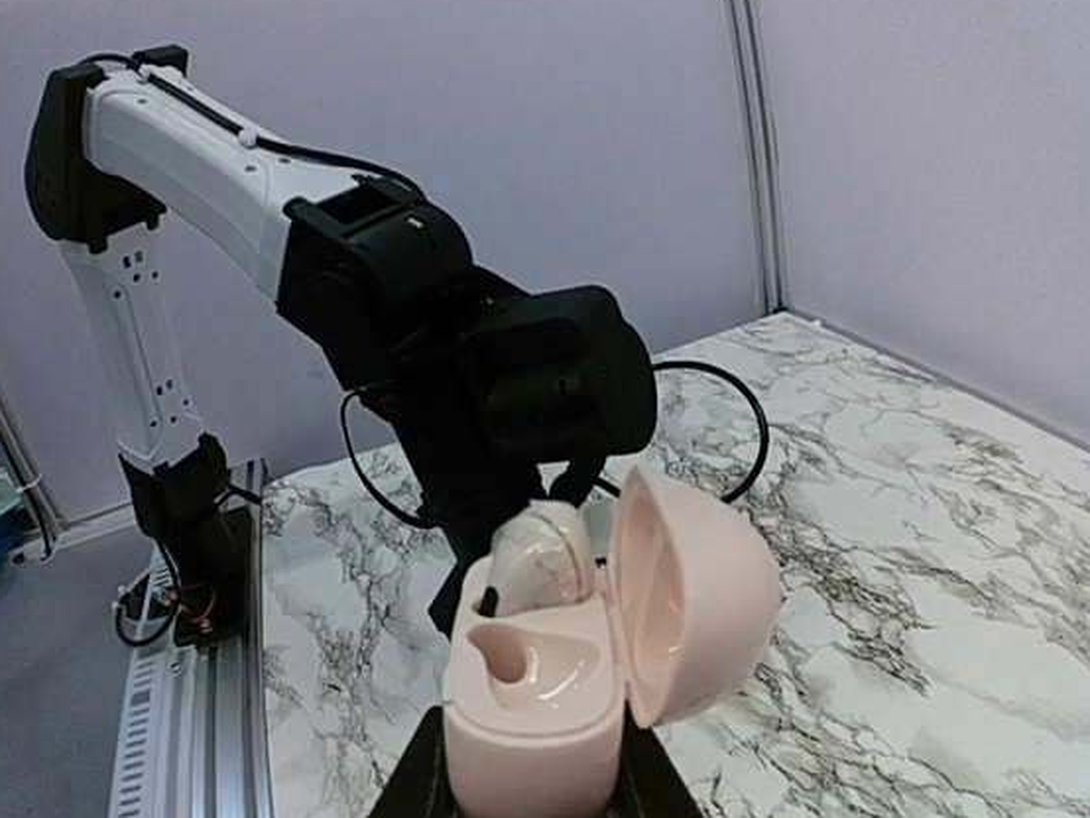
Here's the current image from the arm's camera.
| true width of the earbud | 1.3 cm |
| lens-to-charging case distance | 6.6 cm |
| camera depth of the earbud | 8.9 cm |
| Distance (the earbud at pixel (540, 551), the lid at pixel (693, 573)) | 2.7 cm |
